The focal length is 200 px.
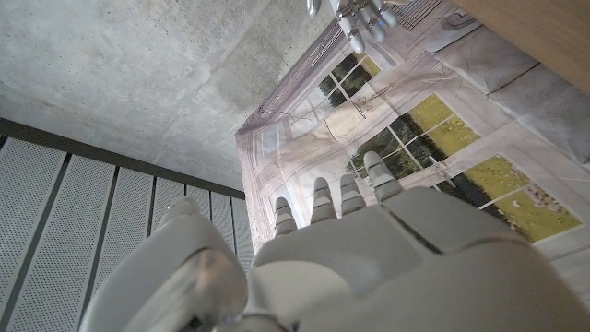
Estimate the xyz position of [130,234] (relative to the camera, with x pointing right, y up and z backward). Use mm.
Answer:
(-820, -297, -1049)

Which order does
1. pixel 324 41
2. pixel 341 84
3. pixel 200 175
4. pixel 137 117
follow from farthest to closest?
pixel 200 175 → pixel 137 117 → pixel 324 41 → pixel 341 84

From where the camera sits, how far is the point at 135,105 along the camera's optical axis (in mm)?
998

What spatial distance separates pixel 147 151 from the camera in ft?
3.993

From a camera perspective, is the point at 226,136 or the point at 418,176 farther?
the point at 226,136

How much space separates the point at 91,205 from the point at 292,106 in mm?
1049

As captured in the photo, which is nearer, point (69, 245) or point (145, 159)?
point (69, 245)

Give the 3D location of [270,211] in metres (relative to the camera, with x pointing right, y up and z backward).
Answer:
(-0.069, -0.126, -0.697)

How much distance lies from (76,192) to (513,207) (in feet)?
4.983

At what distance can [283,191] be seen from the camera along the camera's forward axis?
0.673m

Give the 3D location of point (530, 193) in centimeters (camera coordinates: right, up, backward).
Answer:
(41.6, -3.5, -35.6)

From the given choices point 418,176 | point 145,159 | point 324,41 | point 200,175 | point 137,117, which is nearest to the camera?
point 418,176

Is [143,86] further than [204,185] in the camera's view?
No

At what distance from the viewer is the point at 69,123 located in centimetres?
97.8

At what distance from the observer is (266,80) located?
1085 millimetres

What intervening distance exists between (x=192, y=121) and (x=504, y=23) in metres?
1.233

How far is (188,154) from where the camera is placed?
51.94 inches

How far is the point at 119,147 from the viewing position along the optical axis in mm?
1144

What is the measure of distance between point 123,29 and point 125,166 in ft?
2.251

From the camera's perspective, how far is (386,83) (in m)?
0.625

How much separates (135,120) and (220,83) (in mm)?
476

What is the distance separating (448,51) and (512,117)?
230mm

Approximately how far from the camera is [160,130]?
113.6cm
